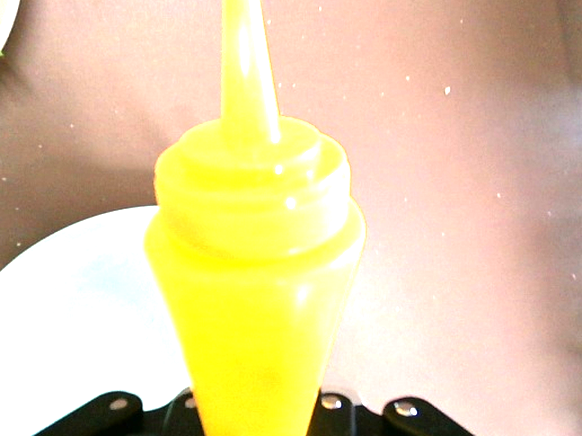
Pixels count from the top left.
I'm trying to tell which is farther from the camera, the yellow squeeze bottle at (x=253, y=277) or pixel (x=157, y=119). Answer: pixel (x=157, y=119)
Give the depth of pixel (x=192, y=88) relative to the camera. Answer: about 24.4 cm
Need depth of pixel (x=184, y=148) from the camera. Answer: about 12.6 cm
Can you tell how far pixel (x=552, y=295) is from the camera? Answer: about 43.8 cm
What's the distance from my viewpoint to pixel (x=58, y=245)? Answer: about 22.5 cm
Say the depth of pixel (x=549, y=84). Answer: about 34.1 cm
